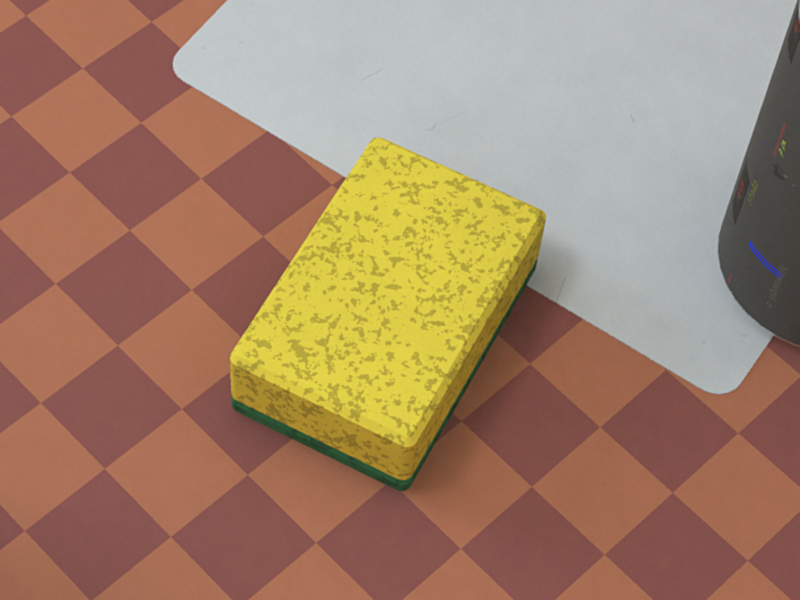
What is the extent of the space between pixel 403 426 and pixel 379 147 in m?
0.093

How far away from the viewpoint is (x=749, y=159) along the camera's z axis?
0.589m

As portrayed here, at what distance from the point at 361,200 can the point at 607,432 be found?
9.8cm

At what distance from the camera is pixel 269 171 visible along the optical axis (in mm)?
643

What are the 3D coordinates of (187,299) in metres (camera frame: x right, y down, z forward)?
(-0.063, 0.000, 0.618)

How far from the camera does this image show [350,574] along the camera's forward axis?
0.574 m

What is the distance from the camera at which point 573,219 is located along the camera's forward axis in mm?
640

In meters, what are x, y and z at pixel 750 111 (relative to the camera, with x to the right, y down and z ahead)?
(0.112, -0.060, 0.665)

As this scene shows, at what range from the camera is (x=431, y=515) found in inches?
23.03

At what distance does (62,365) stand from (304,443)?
75 millimetres

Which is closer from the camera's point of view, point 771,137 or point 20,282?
point 771,137

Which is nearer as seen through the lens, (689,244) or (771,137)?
(771,137)

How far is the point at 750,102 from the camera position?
66.7cm

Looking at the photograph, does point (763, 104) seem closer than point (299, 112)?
Yes

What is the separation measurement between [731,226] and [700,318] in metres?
0.030

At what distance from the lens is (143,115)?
0.652 meters

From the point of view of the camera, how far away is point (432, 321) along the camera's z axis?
0.583m
